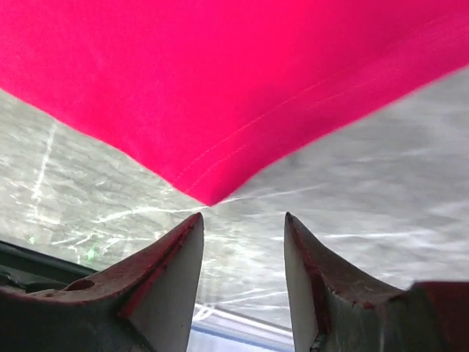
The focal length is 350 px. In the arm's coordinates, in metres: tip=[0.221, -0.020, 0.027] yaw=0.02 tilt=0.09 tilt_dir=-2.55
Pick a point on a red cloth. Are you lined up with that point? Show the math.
Red cloth: at (207, 72)
Going straight down, the gripper lands at: (246, 186)
Gap right in the picture ≈ -0.011 m
Gap up in the picture ≈ 0.062 m
Picture right, in the arm's axes = (cos(yaw), sin(yaw)) = (cos(0.02), sin(0.02)) = (1.000, 0.020)
Picture up, in the arm's axes = (-sin(yaw), cos(yaw)) = (-0.020, 1.000)
Move = gap right × picture right + gap up × picture up = -0.011 × (1.000, 0.020) + 0.062 × (-0.020, 1.000) = (-0.012, 0.062) m
New position = tip + move = (0.221, -0.020) + (-0.012, 0.062) = (0.209, 0.042) m
Length of the move = √((-0.012)² + 0.062²) = 0.063 m
Lined up (within 0.02 m)? 0.063 ≥ 0.02, so no
